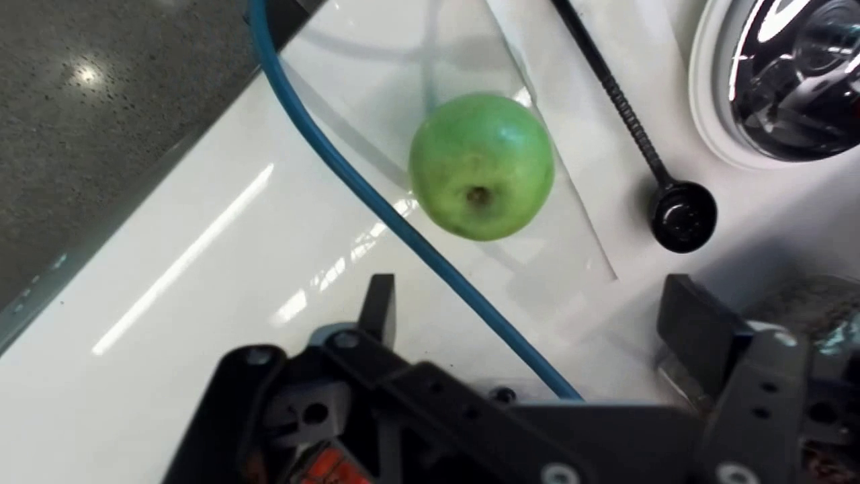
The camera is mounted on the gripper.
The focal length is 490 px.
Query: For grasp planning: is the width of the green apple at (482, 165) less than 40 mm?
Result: no
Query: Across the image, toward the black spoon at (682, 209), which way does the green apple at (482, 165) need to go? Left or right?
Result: right
